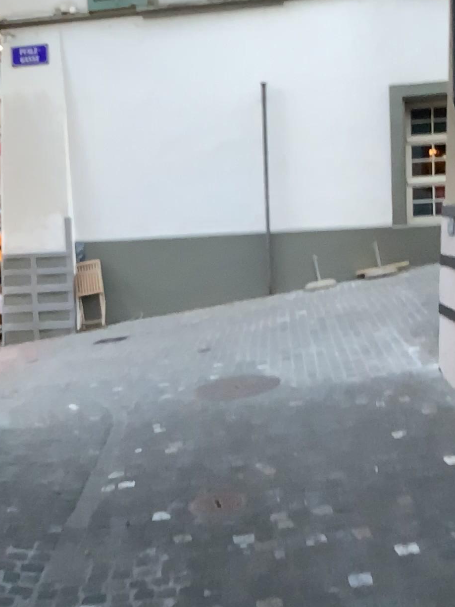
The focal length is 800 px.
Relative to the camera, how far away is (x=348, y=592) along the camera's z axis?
3.00 metres

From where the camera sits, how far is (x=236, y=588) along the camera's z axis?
10.2ft

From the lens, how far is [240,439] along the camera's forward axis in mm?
4938

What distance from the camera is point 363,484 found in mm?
4033

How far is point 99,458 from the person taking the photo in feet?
15.8

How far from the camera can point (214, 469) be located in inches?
177

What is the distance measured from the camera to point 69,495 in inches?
167
